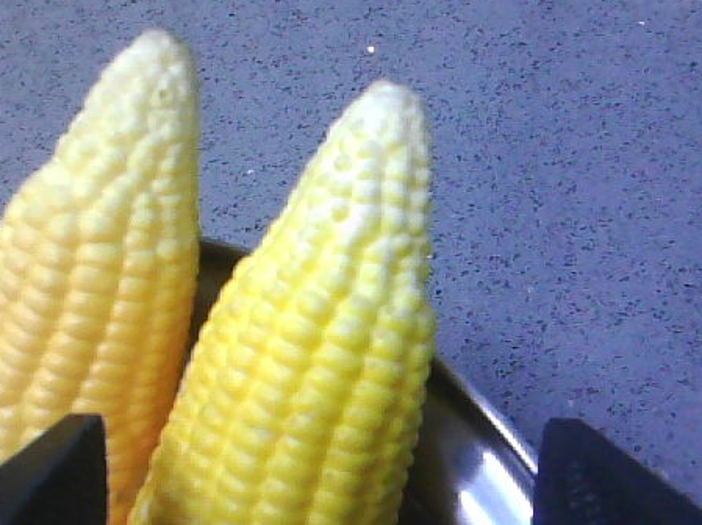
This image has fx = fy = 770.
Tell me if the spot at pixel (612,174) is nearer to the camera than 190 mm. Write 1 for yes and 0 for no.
0
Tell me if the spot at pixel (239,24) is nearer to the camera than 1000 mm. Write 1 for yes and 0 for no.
1
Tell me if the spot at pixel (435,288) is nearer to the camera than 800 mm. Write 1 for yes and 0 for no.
1
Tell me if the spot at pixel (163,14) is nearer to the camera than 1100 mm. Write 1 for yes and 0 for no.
1
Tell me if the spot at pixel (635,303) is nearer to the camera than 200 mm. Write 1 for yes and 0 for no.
0
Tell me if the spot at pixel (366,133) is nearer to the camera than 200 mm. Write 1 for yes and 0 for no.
1
